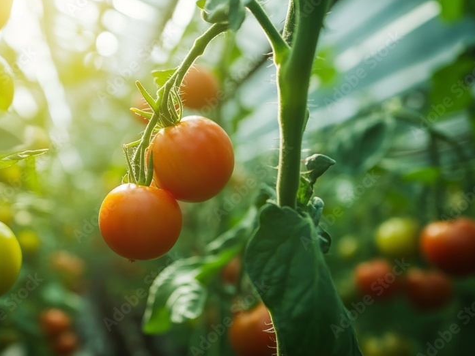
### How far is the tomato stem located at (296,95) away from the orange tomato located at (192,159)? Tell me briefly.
Estimated: 7.9cm.

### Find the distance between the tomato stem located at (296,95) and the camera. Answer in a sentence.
I'd say 32.5cm.

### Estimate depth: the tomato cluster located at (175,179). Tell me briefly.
35.0cm or so.

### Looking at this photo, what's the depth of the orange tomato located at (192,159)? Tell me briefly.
Close to 33.9cm.

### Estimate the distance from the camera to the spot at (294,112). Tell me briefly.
Approximately 32.9cm.

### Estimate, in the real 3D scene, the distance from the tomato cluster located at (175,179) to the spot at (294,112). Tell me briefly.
Best guess: 9.2cm.

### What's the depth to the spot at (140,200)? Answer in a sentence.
It's roughly 34.6cm from the lens.

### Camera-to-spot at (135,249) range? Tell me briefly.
Roughly 34.9cm.

